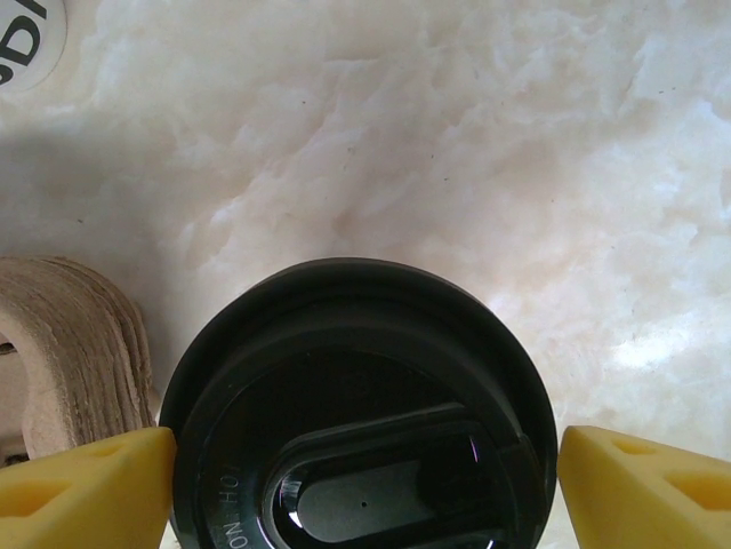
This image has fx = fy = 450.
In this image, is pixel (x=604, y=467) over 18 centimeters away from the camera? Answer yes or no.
no
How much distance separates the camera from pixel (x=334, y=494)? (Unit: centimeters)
8.4
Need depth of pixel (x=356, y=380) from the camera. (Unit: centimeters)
8.4
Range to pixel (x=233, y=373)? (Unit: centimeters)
8.4
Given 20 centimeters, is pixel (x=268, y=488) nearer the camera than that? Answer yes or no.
yes
